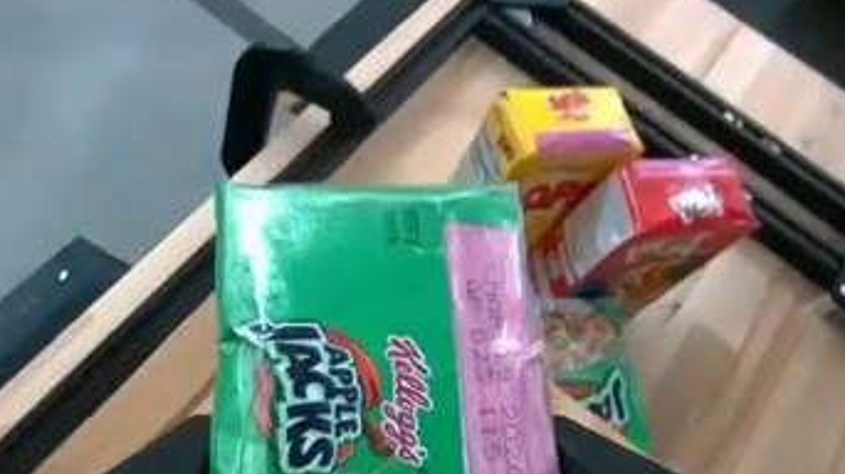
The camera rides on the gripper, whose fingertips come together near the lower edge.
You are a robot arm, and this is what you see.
> From the tips of the fingers, how far forward along the approach axis is the yellow box at x=552, y=144?
A) 3.2cm
B) 31.6cm
C) 14.7cm
D) 6.8cm
B
> Is 10cm more than the distance from the fingertips to the red box at x=668, y=211?
A) No
B) Yes
A
> In order to align with the yellow box at x=552, y=144, should the arm translate left or right?
A) left
B) right
B
